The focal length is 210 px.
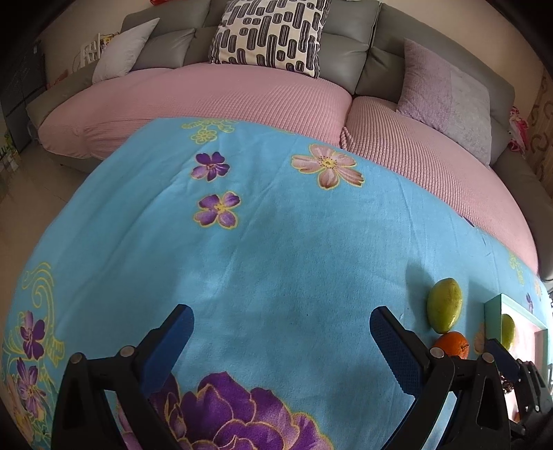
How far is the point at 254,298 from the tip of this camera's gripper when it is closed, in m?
0.023

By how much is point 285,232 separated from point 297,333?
0.082 meters

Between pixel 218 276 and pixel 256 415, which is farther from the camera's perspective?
pixel 218 276

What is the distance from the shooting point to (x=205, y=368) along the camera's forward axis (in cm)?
11.3

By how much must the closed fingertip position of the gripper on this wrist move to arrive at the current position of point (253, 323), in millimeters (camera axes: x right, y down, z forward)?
(-18, 19, 5)

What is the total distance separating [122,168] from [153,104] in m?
0.294

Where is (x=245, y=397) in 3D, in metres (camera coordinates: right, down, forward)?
(-0.022, 0.096, 0.106)

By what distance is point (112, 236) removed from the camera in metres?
0.146

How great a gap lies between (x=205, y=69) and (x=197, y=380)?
729 millimetres

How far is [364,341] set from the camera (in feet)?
0.453

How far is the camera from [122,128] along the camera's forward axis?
1.146ft

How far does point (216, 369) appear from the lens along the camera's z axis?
0.373 ft

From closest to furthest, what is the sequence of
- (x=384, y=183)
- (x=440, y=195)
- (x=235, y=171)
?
1. (x=235, y=171)
2. (x=384, y=183)
3. (x=440, y=195)

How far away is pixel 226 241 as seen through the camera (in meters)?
0.165

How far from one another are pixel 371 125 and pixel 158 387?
20.17 inches

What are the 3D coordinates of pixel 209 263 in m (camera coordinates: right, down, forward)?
(-0.053, 0.014, 0.153)

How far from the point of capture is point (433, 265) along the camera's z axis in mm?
184

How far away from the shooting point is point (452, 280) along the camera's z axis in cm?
14.6

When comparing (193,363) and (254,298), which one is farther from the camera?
(254,298)

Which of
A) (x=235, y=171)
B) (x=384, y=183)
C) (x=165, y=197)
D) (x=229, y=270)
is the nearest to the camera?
(x=229, y=270)

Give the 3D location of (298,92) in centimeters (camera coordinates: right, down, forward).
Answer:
(4.1, -34.6, 39.3)

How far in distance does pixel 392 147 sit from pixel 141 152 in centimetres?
40.3

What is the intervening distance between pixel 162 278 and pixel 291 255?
102 millimetres

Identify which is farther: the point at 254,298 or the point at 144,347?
the point at 254,298

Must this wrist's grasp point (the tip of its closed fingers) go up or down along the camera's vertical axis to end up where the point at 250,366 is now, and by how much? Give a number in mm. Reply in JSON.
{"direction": "down", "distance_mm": 44}

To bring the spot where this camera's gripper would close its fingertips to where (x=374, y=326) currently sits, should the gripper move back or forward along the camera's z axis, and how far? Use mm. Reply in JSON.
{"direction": "back", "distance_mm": 28}

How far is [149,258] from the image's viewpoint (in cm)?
14.4
